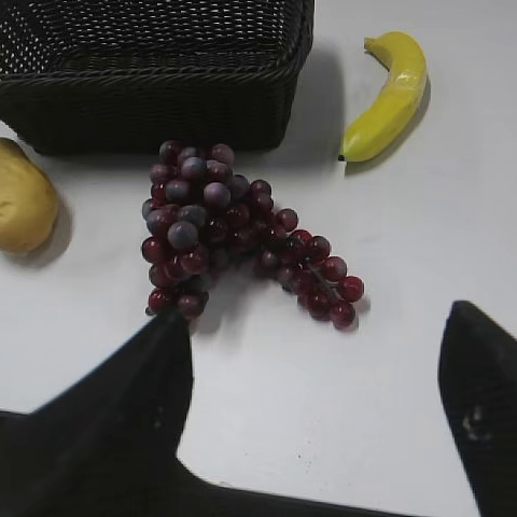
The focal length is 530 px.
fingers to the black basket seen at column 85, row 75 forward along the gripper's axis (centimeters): 30.9
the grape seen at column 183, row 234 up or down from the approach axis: down
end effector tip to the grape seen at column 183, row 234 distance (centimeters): 23.0
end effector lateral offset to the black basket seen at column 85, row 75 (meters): 0.164 to the left
